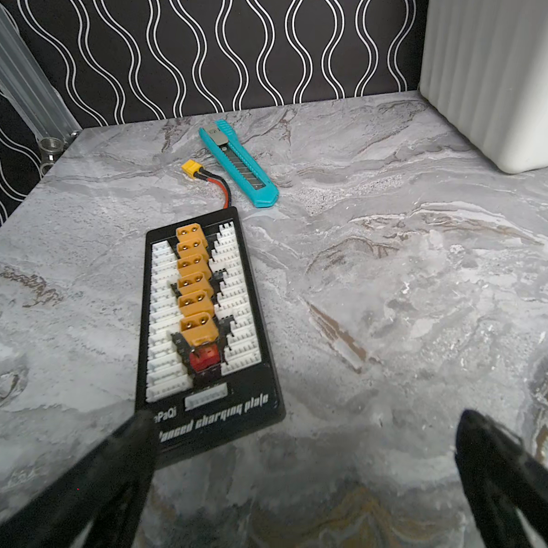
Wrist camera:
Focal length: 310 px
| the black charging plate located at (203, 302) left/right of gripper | left |
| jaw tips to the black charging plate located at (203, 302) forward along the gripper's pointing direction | 0.080 m |
